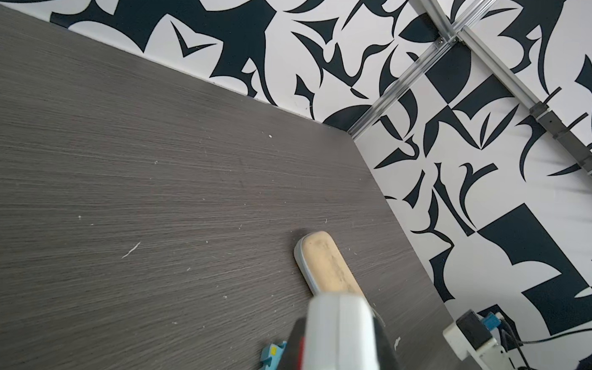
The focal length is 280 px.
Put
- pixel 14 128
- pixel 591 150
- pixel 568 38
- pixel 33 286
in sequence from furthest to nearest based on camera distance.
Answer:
pixel 568 38 > pixel 591 150 > pixel 14 128 > pixel 33 286

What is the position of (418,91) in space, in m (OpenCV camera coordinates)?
(0.394, -0.278, 0.844)

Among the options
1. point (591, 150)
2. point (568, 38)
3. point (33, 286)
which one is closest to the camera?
point (33, 286)

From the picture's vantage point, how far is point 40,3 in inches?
17.51

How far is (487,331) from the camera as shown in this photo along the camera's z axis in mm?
292

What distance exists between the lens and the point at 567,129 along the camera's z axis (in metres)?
0.56

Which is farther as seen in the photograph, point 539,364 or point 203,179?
point 539,364

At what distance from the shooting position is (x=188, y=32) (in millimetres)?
543

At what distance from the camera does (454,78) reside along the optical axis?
2.524 ft

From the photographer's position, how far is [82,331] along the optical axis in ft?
0.90

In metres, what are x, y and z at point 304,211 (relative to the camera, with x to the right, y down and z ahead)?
(0.021, 0.048, 0.554)

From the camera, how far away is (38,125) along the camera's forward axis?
1.141 feet

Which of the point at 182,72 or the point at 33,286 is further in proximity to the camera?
the point at 182,72

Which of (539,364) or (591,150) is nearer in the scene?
(591,150)

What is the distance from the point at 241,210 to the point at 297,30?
40.0cm

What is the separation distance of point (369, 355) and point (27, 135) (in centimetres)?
40.7

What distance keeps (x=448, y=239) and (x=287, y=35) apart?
0.66 metres

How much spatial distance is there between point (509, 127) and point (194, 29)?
76.1 centimetres

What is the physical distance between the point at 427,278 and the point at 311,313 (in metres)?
0.75

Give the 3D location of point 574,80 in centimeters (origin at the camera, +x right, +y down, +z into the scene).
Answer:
(65.4, -23.0, 57.0)

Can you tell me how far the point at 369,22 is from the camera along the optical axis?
0.66 meters

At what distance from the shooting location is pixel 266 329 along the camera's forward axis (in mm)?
371

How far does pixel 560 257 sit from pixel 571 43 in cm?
47.8
